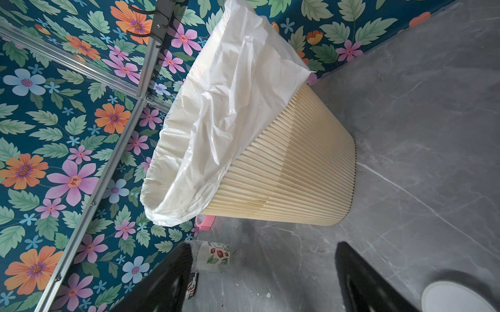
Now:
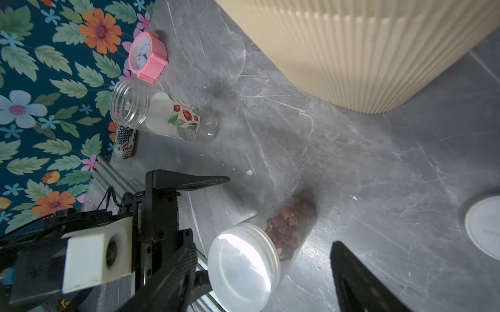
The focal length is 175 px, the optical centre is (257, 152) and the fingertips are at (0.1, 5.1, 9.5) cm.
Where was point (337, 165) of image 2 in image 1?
[324, 275]
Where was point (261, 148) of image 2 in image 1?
[273, 269]
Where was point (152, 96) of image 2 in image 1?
[200, 245]
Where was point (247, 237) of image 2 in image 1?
out of view
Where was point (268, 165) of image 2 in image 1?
[279, 285]
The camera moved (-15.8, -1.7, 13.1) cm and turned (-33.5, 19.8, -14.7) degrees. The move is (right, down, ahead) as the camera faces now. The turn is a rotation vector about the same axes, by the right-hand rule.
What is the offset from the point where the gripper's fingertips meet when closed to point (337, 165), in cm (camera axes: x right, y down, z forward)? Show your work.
Match in image 1: (324, 275)
Lens distortion: small
Corrected for the turn = (324, 275) rotated by (33.5, -19.8, 14.7) degrees = (239, 158)
Disparity in x = 239 - 337 = -98 px
Pixels from centre = 239 - 257 = -18 px
Depth = (focal length * move right - pixels from centre * move ahead) / disparity = (175 * (-15.8) - (-18) * 13.1) / (-98) = (-2765 - (-235.8)) / (-98) = -2529.2 / (-98) = 25.8 cm
Right of the camera = (x - centre x) * depth / focal length = (337 - 257) * 25.8 / 175 = 11.8 cm
Down from the camera = (y - centre y) * depth / focal length = (165 - 152) * 25.8 / 175 = 1.9 cm
Offset = (right, down, depth) - fingertips = (11.8, 1.9, 25.8) - (0.1, 5.1, 9.5) = (11.7, -3.2, 16.3) cm
Is that point where the fingertips would close? no
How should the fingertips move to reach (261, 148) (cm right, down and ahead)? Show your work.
Match in image 1: (273, 269)
Lens distortion: small
Corrected for the turn = (273, 269) rotated by (33.5, -19.8, 14.7) degrees = (198, 148)
Disparity in x = 198 - 261 = -63 px
Pixels from centre = 198 - 257 = -59 px
Depth = (focal length * move right - pixels from centre * move ahead) / disparity = (175 * (-15.8) - (-59) * 13.1) / (-63) = (-2765 - (-772.9)) / (-63) = -1992.1 / (-63) = 31.6 cm
Right of the camera = (x - centre x) * depth / focal length = (261 - 257) * 31.6 / 175 = 0.7 cm
Down from the camera = (y - centre y) * depth / focal length = (148 - 152) * 31.6 / 175 = -0.7 cm
Offset = (right, down, depth) - fingertips = (0.7, -0.7, 31.6) - (0.1, 5.1, 9.5) = (0.6, -5.8, 22.1) cm
Is that point where the fingertips would close? no
